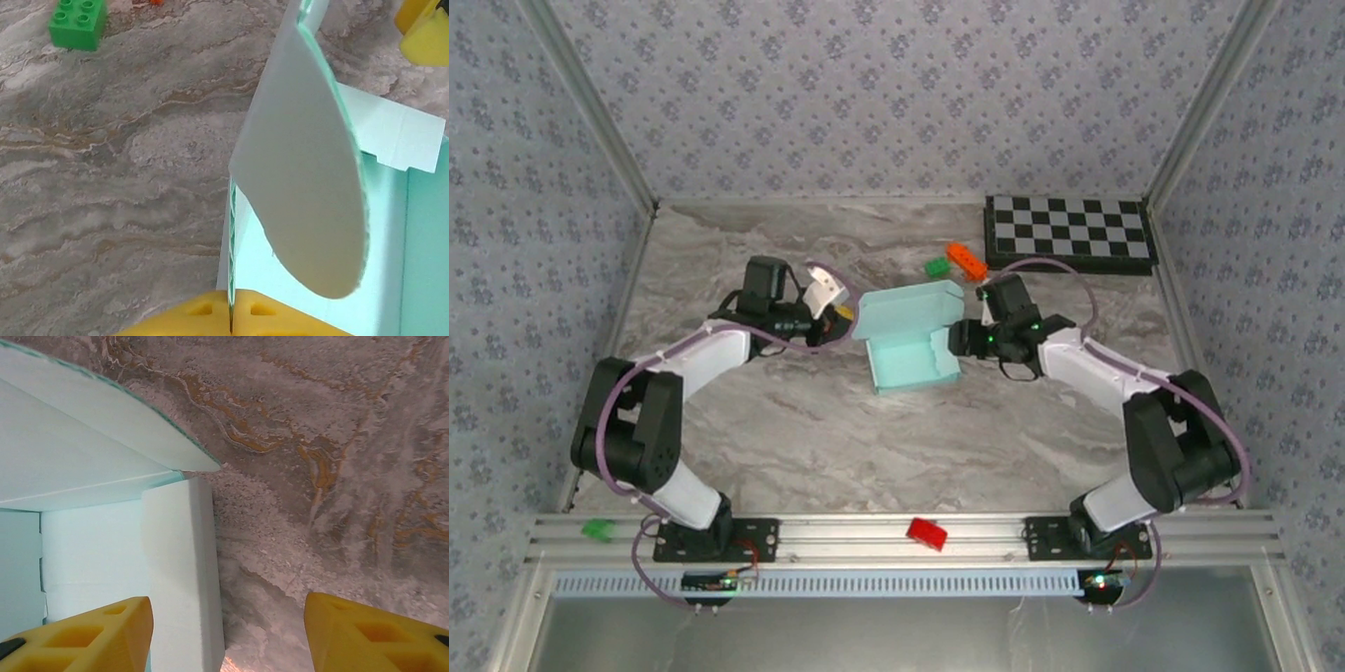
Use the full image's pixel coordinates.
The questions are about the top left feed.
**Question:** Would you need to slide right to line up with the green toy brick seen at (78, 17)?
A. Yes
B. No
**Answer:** B

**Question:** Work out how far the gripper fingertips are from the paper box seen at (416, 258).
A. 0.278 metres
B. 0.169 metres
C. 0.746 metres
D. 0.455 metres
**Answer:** B

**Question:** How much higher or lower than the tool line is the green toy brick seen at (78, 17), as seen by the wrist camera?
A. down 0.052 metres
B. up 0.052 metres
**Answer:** B

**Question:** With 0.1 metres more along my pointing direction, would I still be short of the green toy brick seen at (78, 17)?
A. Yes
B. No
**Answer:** A

